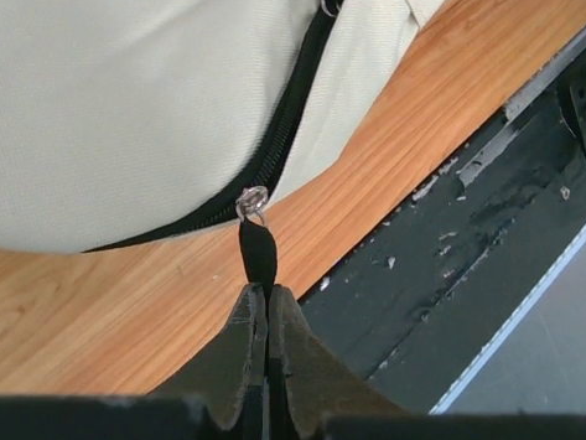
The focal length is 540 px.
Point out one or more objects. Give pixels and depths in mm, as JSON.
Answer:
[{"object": "black zipper", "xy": [284, 139], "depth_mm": 188}]

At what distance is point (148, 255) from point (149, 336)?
3.4 centimetres

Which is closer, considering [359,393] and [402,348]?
[359,393]

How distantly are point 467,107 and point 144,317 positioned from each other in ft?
0.689

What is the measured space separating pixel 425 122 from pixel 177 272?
0.510ft

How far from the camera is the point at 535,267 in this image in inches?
14.04

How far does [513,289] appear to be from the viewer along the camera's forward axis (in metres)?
0.346

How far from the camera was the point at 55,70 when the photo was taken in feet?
0.549

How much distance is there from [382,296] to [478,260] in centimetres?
7.4

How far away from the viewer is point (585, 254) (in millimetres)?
389

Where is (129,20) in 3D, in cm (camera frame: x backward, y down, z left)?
(-18.0, -6.7, 5.6)

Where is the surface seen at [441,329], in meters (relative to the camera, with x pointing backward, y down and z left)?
(-0.312, 0.063, -0.086)

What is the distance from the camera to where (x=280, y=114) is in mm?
191

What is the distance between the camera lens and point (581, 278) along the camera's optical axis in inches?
15.38

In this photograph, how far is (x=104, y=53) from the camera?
0.175 m

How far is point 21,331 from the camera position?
0.192 m

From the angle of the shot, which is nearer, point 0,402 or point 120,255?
point 0,402

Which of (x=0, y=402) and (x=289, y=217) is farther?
(x=289, y=217)
